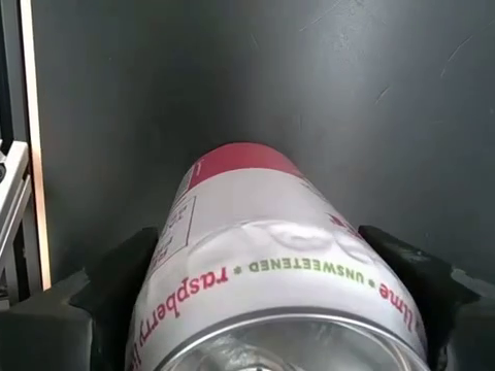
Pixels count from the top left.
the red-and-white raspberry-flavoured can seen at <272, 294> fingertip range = 54 mm.
